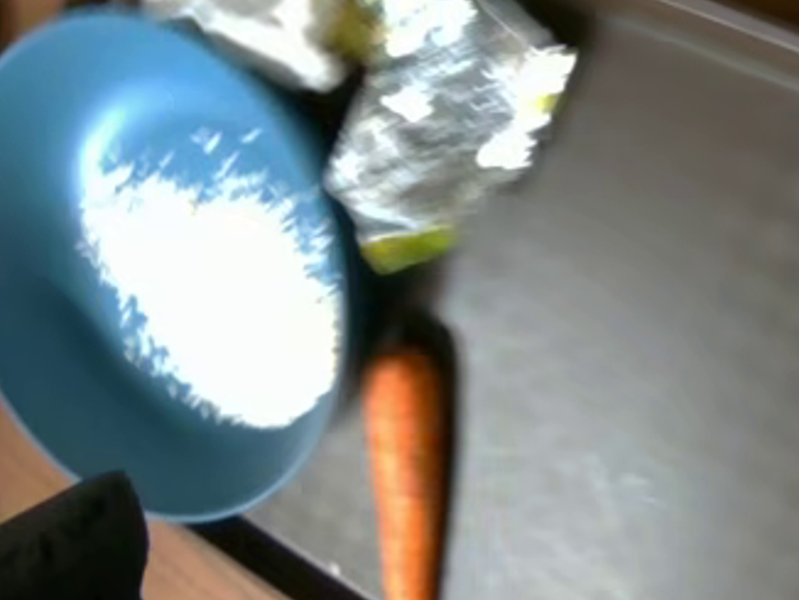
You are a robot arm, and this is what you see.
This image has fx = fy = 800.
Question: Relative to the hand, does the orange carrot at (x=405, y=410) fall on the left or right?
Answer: left

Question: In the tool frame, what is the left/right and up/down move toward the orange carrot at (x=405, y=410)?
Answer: 1.6 inches left and 4.4 inches down

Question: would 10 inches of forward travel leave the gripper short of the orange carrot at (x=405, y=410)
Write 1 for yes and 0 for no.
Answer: 0

